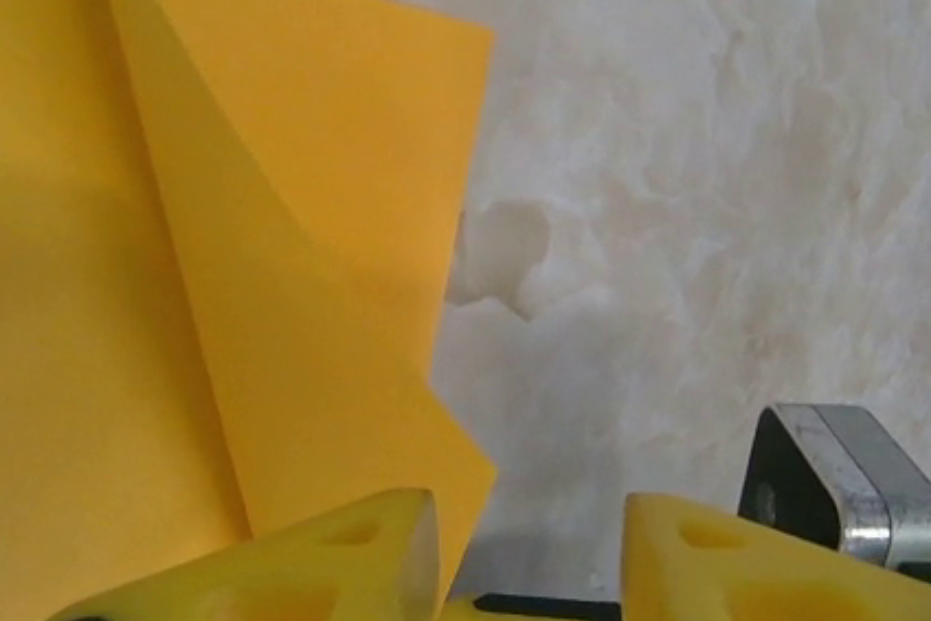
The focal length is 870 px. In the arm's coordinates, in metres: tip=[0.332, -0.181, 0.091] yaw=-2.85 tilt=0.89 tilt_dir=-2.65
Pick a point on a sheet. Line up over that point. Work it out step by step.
Sheet: at (121, 255)
Going straight down, the gripper lands at: (203, 356)
Gap right in the picture ≈ -0.006 m
Gap up in the picture ≈ 0.015 m
Picture right, in the arm's axes = (cos(yaw), sin(yaw)) = (cos(-2.85), sin(-2.85)) = (-0.958, -0.287)
Picture up, in the arm's axes = (-sin(yaw), cos(yaw)) = (0.287, -0.958)
Move = gap right × picture right + gap up × picture up = -0.006 × (-0.958, -0.287) + 0.015 × (0.287, -0.958) = (0.010, -0.013) m
Goal = tip + move = (0.332, -0.181) + (0.010, -0.013) = (0.342, -0.194) m
Length of the move = √(0.010² + (-0.013)²) = 0.016 m
Lined up before the move (within 0.02 m)? 0.016 < 0.02, so yes
